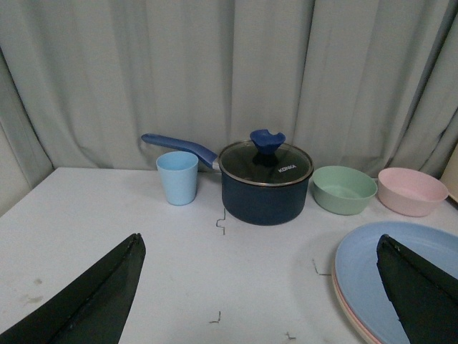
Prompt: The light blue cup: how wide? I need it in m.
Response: About 0.065 m

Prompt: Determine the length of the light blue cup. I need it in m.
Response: About 0.104 m

